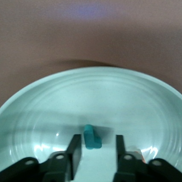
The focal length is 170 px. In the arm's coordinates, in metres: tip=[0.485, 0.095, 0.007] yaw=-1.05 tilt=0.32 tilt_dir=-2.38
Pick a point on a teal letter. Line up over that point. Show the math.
Teal letter: at (91, 137)
Where the gripper would land: (99, 144)
Offset right in the picture ≈ -0.008 m
Offset up in the picture ≈ 0.010 m
Picture right, in the arm's axes = (cos(yaw), sin(yaw)) = (cos(-1.05), sin(-1.05)) = (0.498, -0.867)
Picture up, in the arm's axes = (-sin(yaw), cos(yaw)) = (0.867, 0.498)
Move = offset right × picture right + offset up × picture up = -0.008 × (0.498, -0.867) + 0.010 × (0.867, 0.498) = (0.005, 0.012) m
Goal = tip + move = (0.485, 0.095) + (0.005, 0.012) = (0.490, 0.107) m
Length of the move = √(0.005² + 0.012²) = 0.013 m
Lined up before the move (within 0.02 m)? 0.013 < 0.02, so yes
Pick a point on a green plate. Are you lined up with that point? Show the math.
Green plate: at (173, 109)
Where the gripper would land: (99, 144)
Offset right in the picture ≈ 0.069 m
Offset up in the picture ≈ 0.038 m
Picture right, in the arm's axes = (cos(yaw), sin(yaw)) = (cos(-1.05), sin(-1.05)) = (0.498, -0.867)
Picture up, in the arm's axes = (-sin(yaw), cos(yaw)) = (0.867, 0.498)
Move = offset right × picture right + offset up × picture up = 0.069 × (0.498, -0.867) + 0.038 × (0.867, 0.498) = (0.067, -0.041) m
Goal = tip + move = (0.485, 0.095) + (0.067, -0.041) = (0.552, 0.054) m
Length of the move = √(0.067² + (-0.041)²) = 0.079 m
Lined up (within 0.02 m)? 0.079 ≥ 0.02, so no
